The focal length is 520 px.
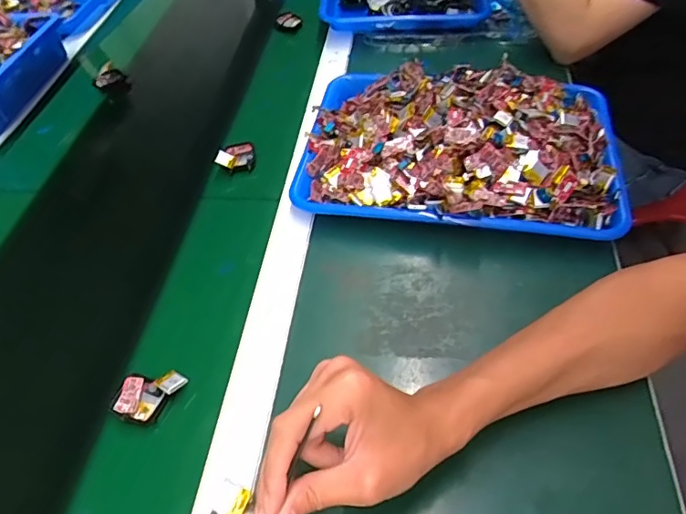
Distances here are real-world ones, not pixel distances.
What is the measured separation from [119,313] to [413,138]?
2.535 feet

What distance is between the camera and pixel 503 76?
0.576m

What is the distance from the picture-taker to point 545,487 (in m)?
0.360

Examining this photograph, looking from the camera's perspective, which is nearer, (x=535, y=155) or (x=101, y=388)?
(x=535, y=155)

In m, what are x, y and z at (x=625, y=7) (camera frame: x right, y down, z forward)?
(0.342, -0.302, 0.632)

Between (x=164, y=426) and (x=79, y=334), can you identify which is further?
(x=79, y=334)

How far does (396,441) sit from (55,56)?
2.563 feet

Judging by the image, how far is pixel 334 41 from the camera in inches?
31.08

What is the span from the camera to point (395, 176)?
535mm

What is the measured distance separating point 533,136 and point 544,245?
10.8 centimetres

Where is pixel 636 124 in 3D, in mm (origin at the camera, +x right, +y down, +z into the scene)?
(448, -203, 799)

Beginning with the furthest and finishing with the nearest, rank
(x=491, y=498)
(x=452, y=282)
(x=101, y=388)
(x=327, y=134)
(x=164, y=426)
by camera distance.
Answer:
(x=101, y=388) > (x=327, y=134) > (x=452, y=282) > (x=164, y=426) > (x=491, y=498)

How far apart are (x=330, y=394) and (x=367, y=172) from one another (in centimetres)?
29.2

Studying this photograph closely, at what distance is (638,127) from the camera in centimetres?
80.4

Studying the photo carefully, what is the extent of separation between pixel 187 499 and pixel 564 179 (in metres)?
0.424

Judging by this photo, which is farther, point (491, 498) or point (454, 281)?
point (454, 281)

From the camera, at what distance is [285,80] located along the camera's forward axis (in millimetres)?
898

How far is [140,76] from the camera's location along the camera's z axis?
6.294ft

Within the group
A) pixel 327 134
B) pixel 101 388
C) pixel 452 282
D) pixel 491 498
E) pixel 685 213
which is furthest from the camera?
pixel 685 213

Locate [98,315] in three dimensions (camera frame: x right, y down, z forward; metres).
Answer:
(-0.471, 0.113, 1.005)

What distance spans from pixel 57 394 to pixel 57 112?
431mm

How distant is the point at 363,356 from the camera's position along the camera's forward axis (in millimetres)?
450

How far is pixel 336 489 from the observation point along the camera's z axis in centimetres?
30.9
